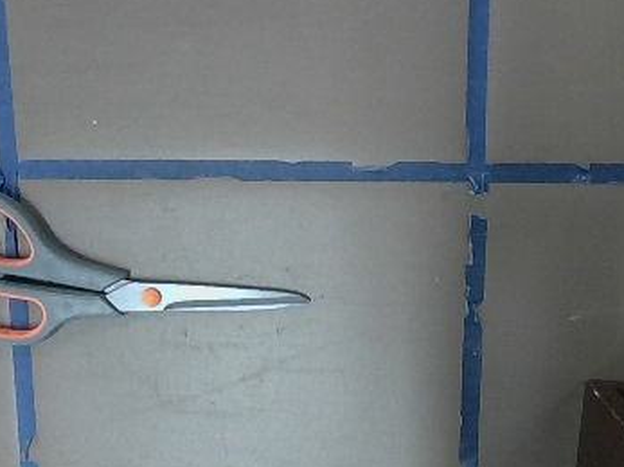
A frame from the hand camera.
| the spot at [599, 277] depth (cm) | 42 |
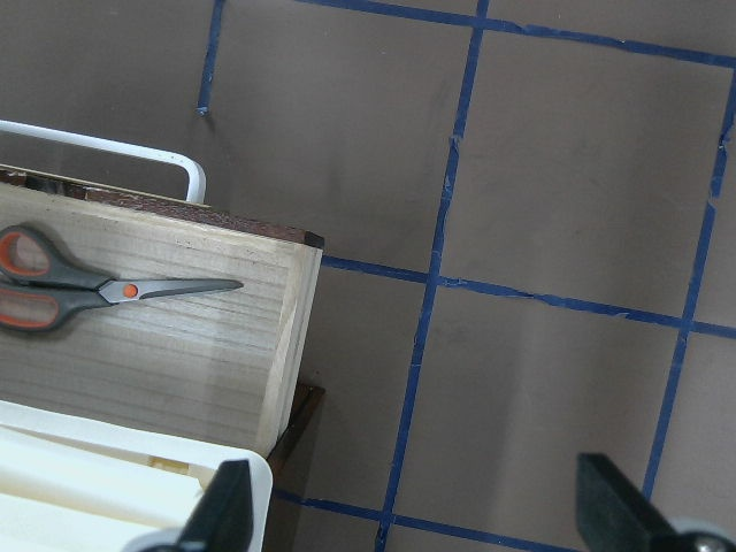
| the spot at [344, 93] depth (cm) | 50 |
